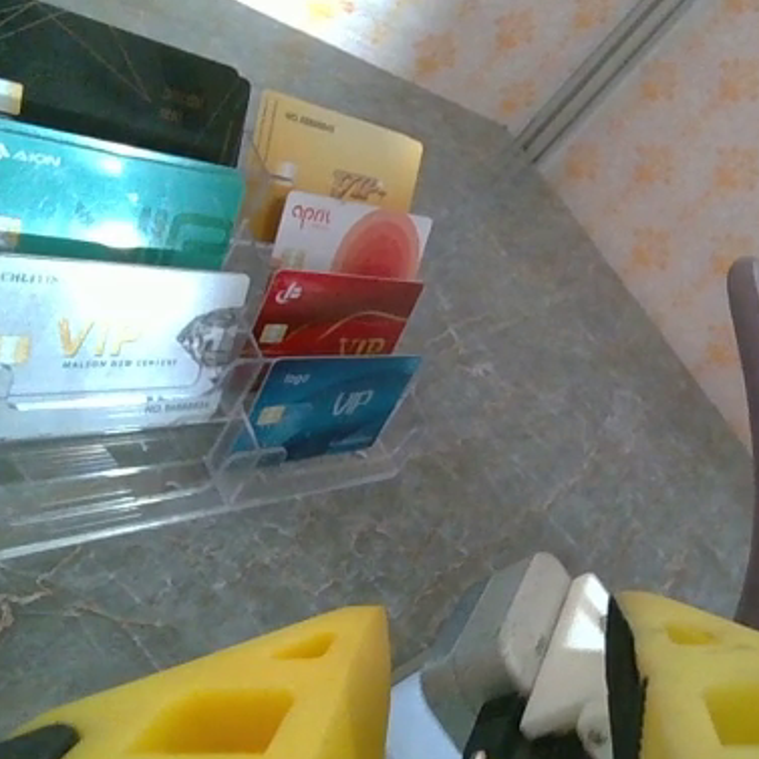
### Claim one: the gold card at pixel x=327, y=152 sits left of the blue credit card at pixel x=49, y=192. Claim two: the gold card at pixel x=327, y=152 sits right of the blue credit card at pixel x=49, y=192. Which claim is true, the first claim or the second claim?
the second claim

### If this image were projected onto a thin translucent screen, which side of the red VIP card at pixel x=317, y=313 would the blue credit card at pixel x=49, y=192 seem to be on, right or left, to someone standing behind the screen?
right

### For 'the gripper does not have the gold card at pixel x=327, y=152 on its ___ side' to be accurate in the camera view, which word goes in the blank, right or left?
right

